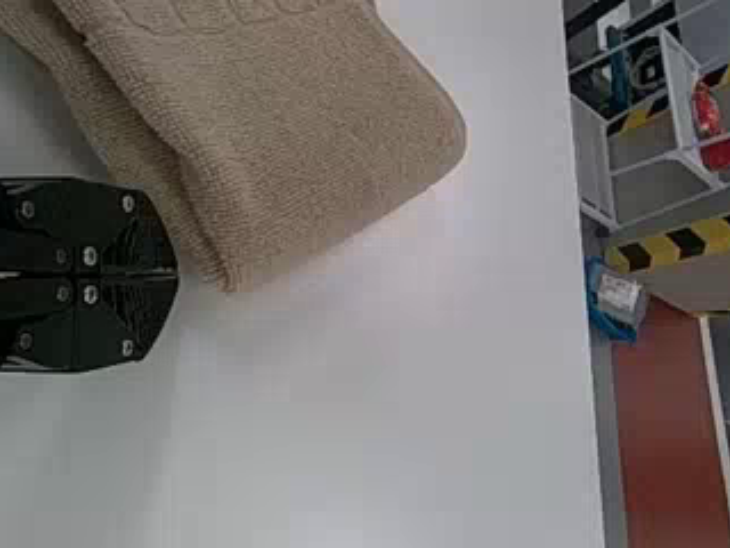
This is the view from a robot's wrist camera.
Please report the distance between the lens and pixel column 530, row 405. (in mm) 341 millimetres
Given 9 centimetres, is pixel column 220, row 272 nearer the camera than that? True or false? False
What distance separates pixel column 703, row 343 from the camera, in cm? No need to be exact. 250 centimetres
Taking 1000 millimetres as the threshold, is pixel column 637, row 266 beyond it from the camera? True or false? True
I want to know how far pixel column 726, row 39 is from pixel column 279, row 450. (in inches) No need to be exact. 98 inches
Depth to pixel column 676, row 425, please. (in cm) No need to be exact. 213 centimetres
